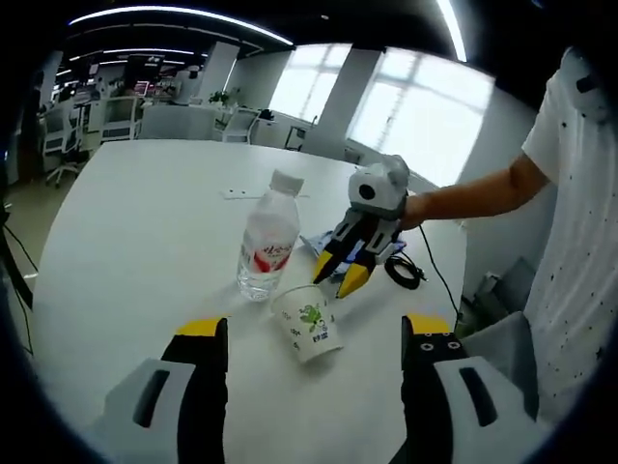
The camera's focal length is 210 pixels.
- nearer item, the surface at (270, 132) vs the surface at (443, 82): surface at (443, 82)
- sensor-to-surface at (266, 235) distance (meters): 0.21
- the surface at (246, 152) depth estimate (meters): 0.87
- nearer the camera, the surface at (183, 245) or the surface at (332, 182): surface at (183, 245)
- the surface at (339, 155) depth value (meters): 1.97
